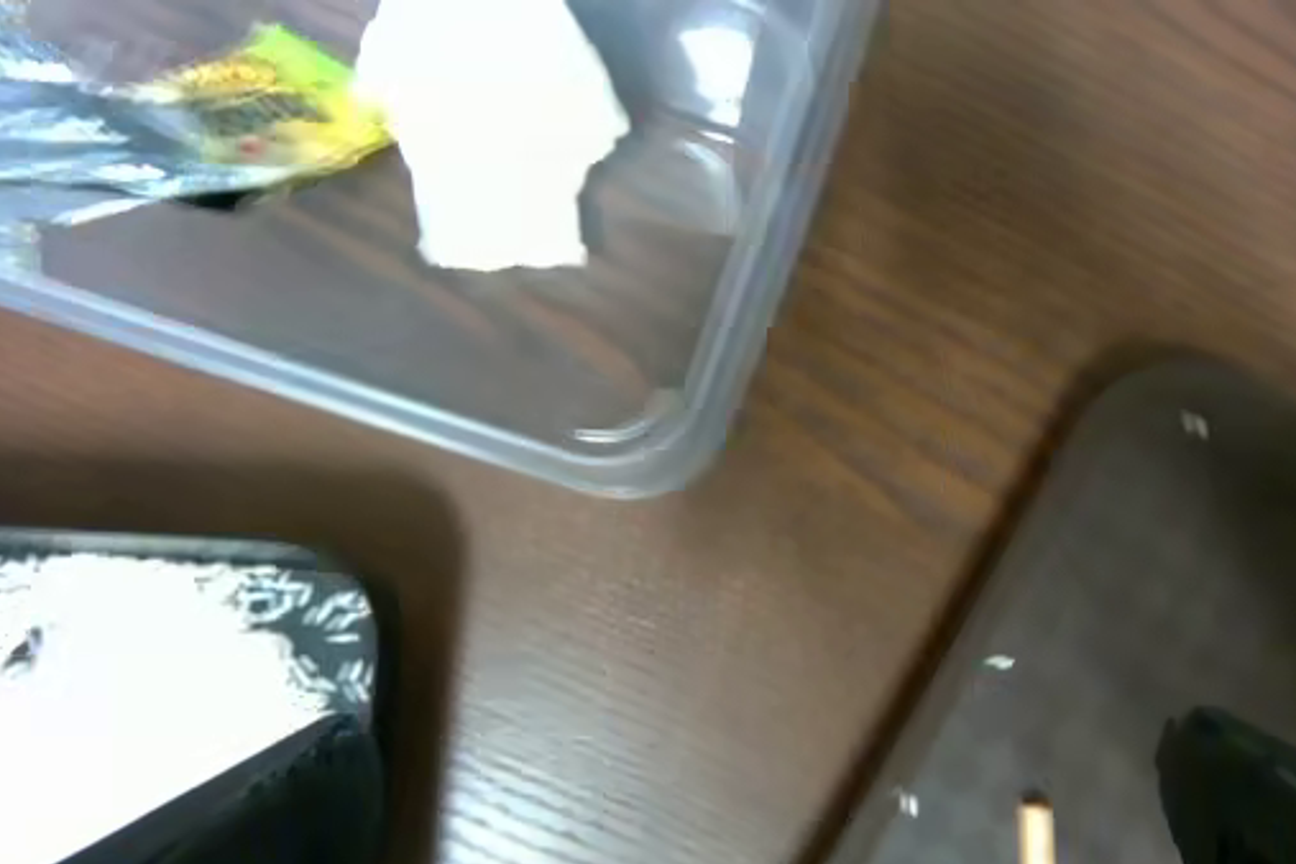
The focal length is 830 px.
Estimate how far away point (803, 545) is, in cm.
25.9
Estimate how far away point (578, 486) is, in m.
0.254
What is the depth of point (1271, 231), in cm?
28.4
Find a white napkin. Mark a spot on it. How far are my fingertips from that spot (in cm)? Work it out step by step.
Where the fingertips would meet: at (765, 756), depth ≈ 9.5 cm
White napkin: at (479, 67), depth ≈ 22.1 cm
Ahead = object depth − fingertip depth = 22.1 − 9.5 = 12.6 cm
Right of the fingertips ≈ -7.8 cm
Down from the fingertips ≈ -14.0 cm
Distance = √(ahead² + right² + down²) = √(12.6² + (-7.8)² + (-14.0)²) = 20.4 cm
